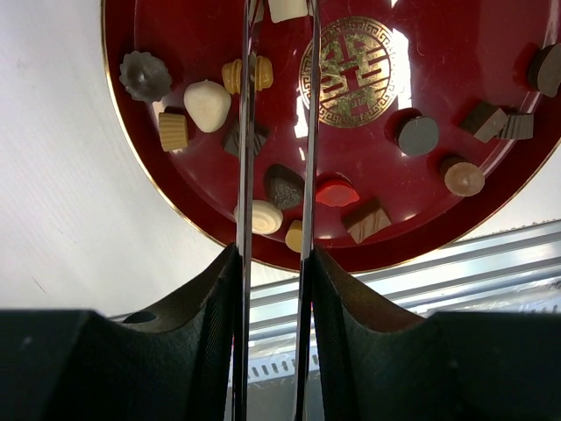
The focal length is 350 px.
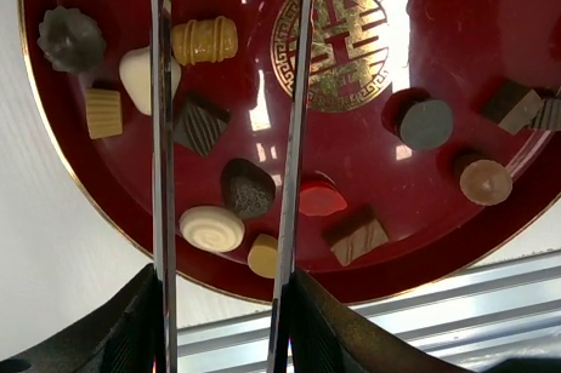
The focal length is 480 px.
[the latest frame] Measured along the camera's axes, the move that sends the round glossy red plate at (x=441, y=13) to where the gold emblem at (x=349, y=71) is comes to 0.044m to the left, 0.026m down and 0.012m forward.
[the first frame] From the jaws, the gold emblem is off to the right as seen in the photo.
